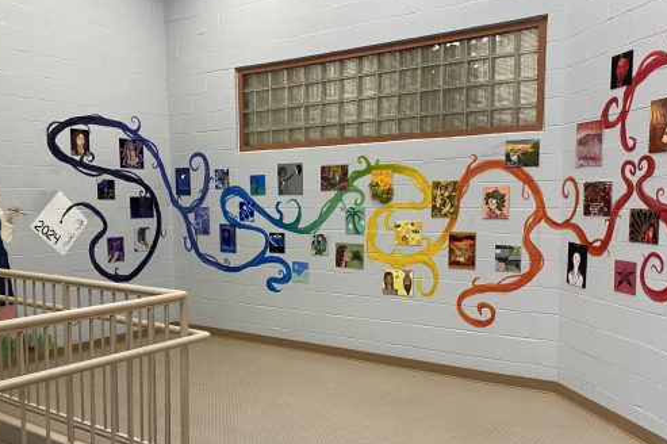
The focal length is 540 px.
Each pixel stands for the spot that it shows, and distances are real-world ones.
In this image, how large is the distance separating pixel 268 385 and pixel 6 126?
109 inches

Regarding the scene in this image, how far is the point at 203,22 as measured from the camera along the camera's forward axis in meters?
4.93

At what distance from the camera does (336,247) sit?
4382 millimetres

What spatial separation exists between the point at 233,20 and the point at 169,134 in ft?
4.06

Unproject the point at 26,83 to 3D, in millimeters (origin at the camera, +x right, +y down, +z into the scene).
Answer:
(-2382, -1075, 4180)

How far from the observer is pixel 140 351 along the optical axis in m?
2.10

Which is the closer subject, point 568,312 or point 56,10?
point 568,312

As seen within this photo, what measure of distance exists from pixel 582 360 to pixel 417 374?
3.74 feet

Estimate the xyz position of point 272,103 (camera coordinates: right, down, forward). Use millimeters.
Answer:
(-529, -1024, 4716)

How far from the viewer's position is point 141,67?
497 centimetres

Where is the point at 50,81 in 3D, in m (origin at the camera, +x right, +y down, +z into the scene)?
(-2.27, -1.12, 4.32)

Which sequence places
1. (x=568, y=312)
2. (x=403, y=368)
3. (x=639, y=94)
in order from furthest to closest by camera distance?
(x=403, y=368)
(x=568, y=312)
(x=639, y=94)

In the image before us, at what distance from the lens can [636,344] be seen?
9.70 ft

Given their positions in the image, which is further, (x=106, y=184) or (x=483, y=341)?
(x=106, y=184)

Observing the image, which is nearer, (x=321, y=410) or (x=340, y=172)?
(x=321, y=410)

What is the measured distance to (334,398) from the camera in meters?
3.52

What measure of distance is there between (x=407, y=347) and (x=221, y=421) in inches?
61.3

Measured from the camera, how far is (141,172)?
499 centimetres

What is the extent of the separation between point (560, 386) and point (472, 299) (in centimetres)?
77

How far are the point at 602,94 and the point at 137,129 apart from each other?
3.78 metres

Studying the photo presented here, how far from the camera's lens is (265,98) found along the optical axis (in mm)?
4746

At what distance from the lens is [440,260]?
393cm

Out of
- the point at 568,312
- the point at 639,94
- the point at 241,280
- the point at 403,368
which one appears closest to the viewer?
the point at 639,94
